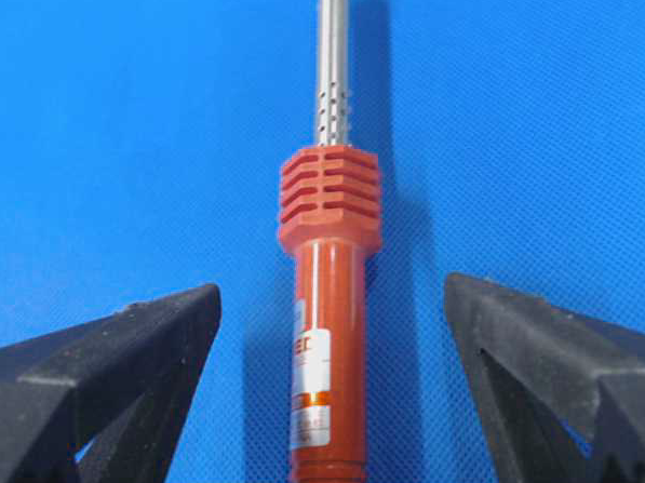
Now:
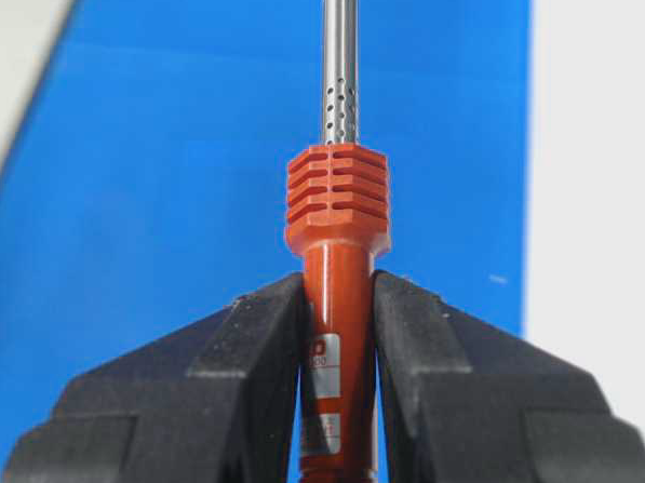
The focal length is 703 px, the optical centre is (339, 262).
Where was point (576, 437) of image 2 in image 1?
on the gripper
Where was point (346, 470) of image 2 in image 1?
moved
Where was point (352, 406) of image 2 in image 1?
moved
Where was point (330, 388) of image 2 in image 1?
moved
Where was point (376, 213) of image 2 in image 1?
moved
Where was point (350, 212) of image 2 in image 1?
moved
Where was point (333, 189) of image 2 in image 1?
moved
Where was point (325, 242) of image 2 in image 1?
moved
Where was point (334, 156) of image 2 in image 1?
moved
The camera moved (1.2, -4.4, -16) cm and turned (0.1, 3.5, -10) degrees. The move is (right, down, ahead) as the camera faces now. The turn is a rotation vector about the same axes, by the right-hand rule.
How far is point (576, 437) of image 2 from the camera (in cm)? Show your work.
Match in image 1: it moves with the camera, so can't triangulate
Depth ≈ 7.3 cm
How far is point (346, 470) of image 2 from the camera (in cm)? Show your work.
Match in image 1: it moved, so can't triangulate
Depth ≈ 13.7 cm
